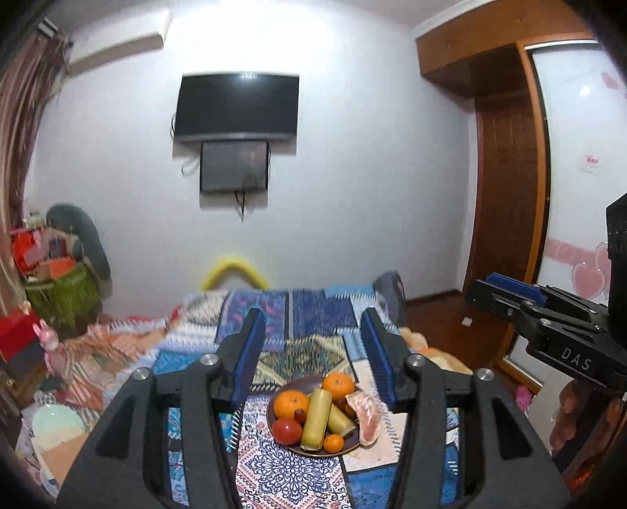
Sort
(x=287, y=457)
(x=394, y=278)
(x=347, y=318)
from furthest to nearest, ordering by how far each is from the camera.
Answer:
(x=394, y=278) → (x=347, y=318) → (x=287, y=457)

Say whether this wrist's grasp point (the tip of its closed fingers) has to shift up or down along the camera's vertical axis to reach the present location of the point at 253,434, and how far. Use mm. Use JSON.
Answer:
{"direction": "down", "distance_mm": 270}

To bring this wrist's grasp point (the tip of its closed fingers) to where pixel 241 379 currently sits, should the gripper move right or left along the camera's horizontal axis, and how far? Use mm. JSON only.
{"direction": "left", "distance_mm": 26}

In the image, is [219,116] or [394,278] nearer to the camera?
[219,116]

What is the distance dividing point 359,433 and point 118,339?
890 millimetres

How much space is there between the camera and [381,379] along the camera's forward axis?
8.0 centimetres

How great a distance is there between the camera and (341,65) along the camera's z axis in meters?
1.294

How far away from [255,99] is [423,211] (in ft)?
4.803

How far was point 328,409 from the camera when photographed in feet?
1.104

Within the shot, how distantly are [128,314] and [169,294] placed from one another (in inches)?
15.30

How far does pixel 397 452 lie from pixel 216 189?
4.424ft

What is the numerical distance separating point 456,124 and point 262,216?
189.4cm

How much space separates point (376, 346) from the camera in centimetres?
9.3

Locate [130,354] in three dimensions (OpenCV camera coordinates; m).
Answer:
(-0.647, 0.358, 0.609)

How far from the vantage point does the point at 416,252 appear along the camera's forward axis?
1.859 metres

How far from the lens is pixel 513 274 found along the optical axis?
59.09 inches

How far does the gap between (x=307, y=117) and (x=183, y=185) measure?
85.8 cm

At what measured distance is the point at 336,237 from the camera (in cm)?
160.0

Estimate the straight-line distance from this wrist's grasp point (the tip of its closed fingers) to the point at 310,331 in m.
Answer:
0.551

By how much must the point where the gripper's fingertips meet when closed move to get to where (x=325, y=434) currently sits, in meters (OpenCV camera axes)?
(0.019, 0.272, 0.192)

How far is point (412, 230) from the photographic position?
5.861ft

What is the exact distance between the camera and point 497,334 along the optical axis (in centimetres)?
147.2

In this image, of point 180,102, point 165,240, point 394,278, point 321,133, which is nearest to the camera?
point 180,102

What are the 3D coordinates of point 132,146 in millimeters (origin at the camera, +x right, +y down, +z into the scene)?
(-1099, -643, 1044)

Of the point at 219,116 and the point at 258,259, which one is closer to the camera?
the point at 219,116

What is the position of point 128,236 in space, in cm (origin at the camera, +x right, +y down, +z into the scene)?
(-114.8, -10.0, 116.6)

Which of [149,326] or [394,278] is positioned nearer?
[149,326]
